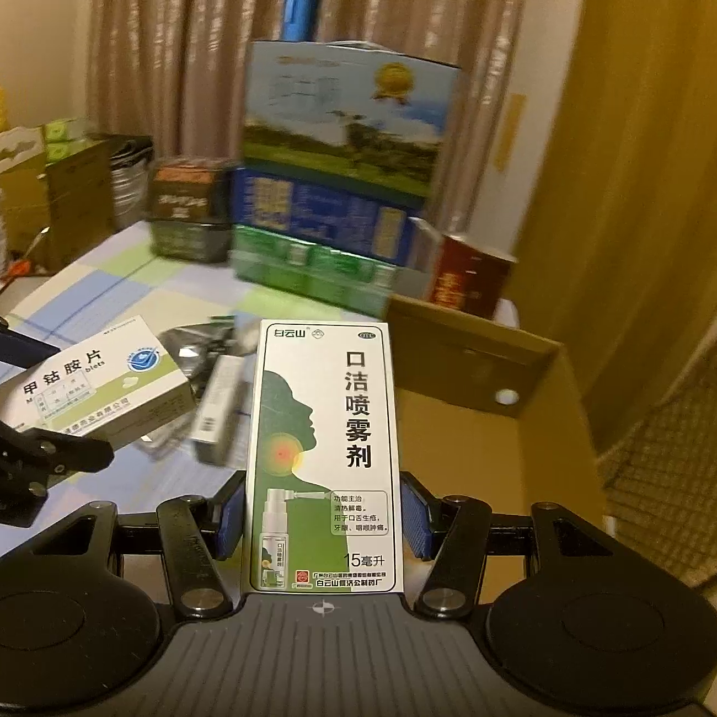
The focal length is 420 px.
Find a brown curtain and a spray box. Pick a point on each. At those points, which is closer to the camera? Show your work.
Brown curtain: at (170, 72), depth ≈ 124.8 cm
Spray box: at (324, 458), depth ≈ 13.2 cm
Compare the depths: 13.2 < 124.8
Closer: spray box
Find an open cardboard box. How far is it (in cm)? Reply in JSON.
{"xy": [477, 431], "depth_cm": 47.5}
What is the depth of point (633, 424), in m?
0.79
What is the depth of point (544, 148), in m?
0.54
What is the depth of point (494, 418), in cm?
49.2
